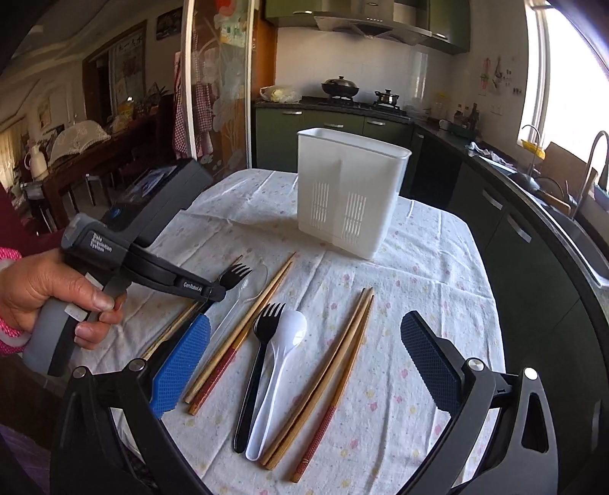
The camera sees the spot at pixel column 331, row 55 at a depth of 163.0cm.
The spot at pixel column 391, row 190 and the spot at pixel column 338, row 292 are 13.7cm apart.
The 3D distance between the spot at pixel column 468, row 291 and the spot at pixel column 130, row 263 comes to 39.9cm.
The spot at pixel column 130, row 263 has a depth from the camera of 12.1cm.
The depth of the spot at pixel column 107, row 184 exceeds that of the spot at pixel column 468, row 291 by 185.1cm.
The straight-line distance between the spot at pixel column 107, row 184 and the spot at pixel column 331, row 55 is 298.5cm.
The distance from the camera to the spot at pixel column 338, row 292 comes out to 28.2cm.
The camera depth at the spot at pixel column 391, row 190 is 25.3cm.
